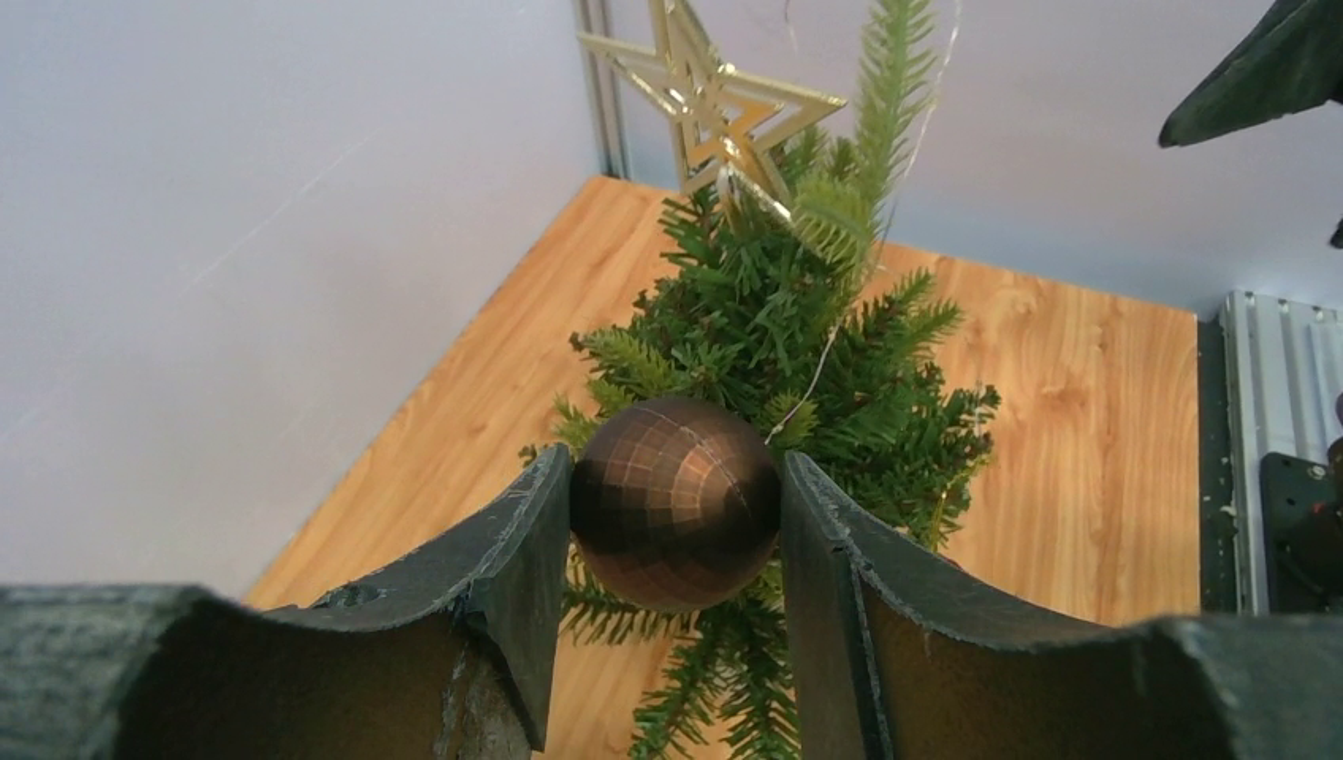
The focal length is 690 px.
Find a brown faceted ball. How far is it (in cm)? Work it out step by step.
Location: (673, 491)
Edge pixels: (675, 398), (675, 611)
Apparent span = 611 - 398 = 213 px
Physical span ≈ 4.4 cm
Depth = focal length * physical span / apparent span = 690 * 4.4 / 213 = 14.3 cm
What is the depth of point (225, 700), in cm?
3.7
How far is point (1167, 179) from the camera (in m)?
0.66
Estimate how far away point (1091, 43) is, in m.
0.60
